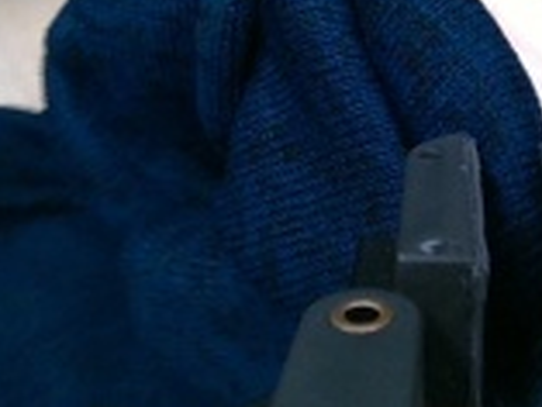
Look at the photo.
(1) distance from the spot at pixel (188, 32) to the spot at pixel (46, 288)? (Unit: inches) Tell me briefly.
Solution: About 4.9in, straight-line.
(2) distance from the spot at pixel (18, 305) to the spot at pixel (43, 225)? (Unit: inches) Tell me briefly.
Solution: About 1.1in, straight-line.
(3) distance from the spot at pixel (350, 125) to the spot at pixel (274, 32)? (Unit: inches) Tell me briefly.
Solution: About 0.8in, straight-line.
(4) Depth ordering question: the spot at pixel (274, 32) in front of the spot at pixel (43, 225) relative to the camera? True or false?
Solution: True.
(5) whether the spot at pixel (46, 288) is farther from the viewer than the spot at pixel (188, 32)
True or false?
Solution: True.
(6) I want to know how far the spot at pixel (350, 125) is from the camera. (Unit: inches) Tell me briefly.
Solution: About 3.8in.
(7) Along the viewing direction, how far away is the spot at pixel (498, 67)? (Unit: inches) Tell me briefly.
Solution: The spot at pixel (498, 67) sits about 3.5in away.
